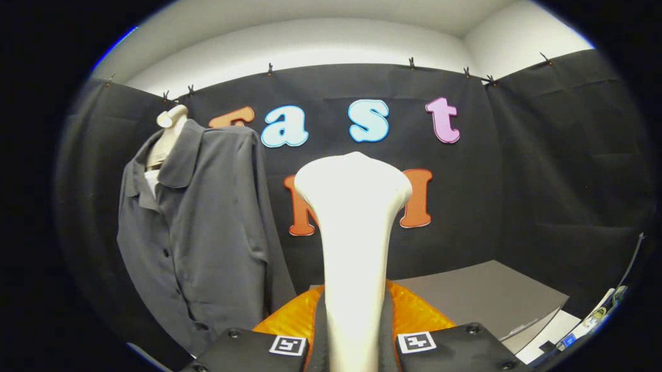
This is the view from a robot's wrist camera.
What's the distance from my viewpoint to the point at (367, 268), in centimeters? About 10.8cm from the camera.
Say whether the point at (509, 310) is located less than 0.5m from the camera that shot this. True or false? True.
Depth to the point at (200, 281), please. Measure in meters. About 0.290m.
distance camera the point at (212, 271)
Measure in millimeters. Close to 291mm.
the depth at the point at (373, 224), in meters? 0.123m, roughly.
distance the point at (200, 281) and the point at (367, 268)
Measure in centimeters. roughly 35.5cm
